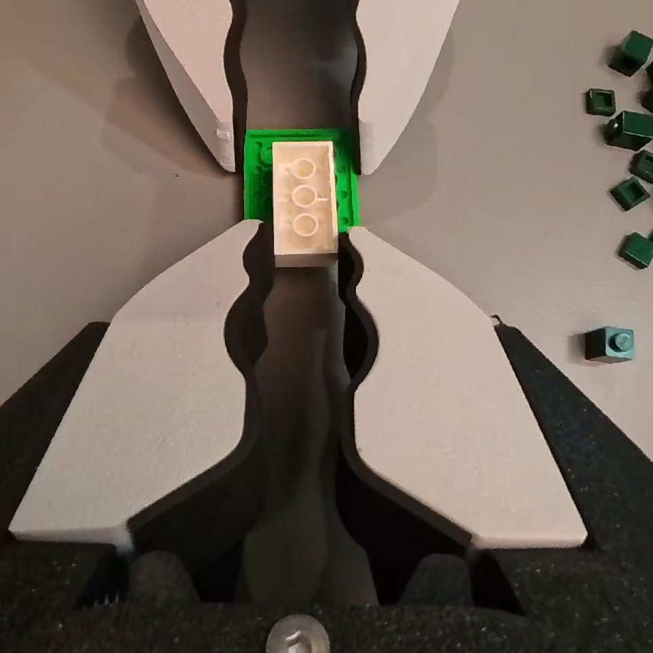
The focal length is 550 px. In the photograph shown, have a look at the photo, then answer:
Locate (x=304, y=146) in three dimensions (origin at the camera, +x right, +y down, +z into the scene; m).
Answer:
(-0.006, -0.048, 0.140)

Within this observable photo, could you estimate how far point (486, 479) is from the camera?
72 mm

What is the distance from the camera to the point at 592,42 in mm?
177

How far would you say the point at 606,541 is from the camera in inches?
2.62

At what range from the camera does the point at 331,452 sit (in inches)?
5.78

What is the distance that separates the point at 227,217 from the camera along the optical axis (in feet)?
0.51

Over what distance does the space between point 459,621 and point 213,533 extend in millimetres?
33

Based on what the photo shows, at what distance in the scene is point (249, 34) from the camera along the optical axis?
0.544ft

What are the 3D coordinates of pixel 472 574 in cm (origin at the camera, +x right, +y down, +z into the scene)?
(1.7, 2.8, 6.7)

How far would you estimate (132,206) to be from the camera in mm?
153

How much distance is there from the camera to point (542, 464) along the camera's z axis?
74mm

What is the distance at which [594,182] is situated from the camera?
0.552ft

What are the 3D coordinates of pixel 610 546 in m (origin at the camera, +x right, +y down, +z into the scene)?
(0.032, 0.024, 0.066)
